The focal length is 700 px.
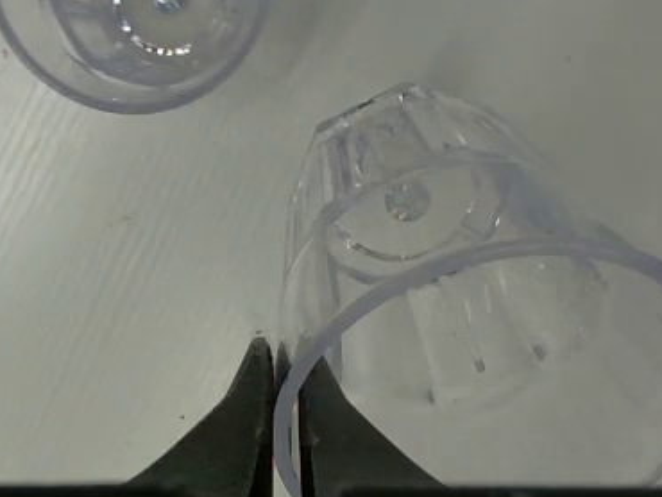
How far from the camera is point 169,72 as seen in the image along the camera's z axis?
28.8 cm

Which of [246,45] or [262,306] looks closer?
[246,45]

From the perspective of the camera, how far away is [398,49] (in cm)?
29.4

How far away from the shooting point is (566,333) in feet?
0.795

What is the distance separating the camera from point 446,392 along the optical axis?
234 millimetres

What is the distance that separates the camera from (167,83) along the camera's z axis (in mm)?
288

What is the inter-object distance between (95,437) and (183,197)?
124mm

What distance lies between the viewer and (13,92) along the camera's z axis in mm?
284

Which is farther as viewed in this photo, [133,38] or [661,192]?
[661,192]

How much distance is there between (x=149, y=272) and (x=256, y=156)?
7.1cm

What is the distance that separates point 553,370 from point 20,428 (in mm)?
240

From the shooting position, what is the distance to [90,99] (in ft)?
0.941

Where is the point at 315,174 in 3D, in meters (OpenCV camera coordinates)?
(-0.007, -0.032, 0.302)

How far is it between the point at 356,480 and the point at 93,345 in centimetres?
26.2

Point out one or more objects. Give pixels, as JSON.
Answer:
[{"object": "clear cup", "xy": [478, 292]}]

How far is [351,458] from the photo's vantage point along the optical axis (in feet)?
0.277

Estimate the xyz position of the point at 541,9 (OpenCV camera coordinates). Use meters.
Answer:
(0.087, -0.099, 0.296)

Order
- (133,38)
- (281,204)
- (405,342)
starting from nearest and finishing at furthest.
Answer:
(405,342)
(133,38)
(281,204)
